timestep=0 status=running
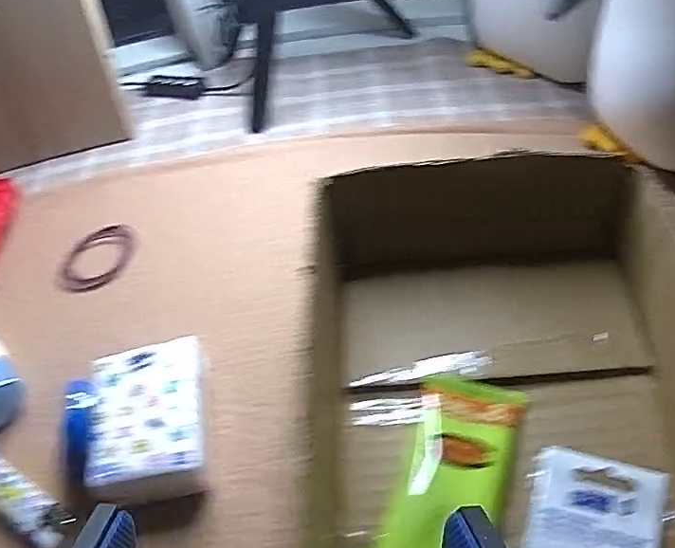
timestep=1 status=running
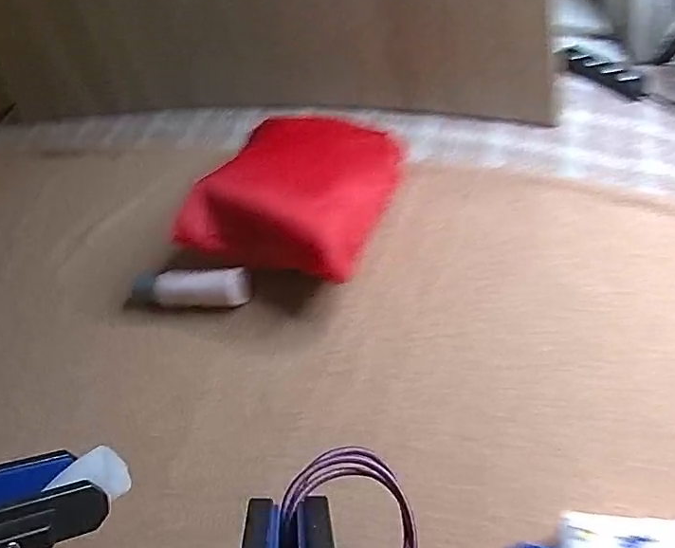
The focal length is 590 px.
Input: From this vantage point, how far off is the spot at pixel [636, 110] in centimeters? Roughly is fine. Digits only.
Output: 35
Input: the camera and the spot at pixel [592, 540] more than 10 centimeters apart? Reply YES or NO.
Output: YES.
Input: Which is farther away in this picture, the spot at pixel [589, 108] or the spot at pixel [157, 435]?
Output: spot at pixel [589, 108]
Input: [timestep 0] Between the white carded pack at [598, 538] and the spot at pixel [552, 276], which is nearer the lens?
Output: white carded pack at [598, 538]
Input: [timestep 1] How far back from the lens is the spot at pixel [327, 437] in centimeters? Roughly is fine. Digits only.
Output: 26
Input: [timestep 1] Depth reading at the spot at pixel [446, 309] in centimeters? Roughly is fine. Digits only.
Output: 29
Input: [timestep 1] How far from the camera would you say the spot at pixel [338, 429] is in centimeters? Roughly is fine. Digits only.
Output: 26
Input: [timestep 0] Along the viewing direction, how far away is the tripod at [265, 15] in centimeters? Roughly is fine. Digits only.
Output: 41
